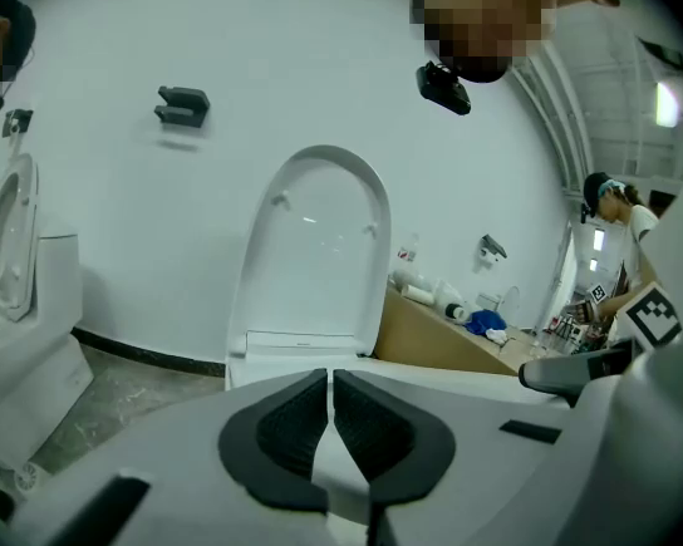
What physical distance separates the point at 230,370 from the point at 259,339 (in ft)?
0.318

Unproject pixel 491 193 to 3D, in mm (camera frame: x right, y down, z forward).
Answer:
(1002, -525, 1046)

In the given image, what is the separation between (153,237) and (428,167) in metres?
1.197

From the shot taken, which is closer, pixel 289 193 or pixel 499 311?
pixel 289 193

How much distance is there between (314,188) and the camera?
44.1 cm

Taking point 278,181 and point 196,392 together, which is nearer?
point 278,181

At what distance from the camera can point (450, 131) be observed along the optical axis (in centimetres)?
80.8

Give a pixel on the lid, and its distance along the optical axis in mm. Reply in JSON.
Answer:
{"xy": [318, 249], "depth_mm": 466}

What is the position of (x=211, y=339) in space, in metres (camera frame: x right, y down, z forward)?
(-0.542, 0.281, 0.670)

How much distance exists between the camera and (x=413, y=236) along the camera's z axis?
0.741 meters

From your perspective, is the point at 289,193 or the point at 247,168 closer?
the point at 289,193

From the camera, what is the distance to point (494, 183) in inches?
40.81

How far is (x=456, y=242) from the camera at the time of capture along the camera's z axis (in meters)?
1.012

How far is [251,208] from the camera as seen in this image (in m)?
0.606

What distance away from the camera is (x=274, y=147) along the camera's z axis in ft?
1.885

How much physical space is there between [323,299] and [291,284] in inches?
3.72

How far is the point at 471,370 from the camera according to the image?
304mm

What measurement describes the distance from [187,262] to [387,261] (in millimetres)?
683
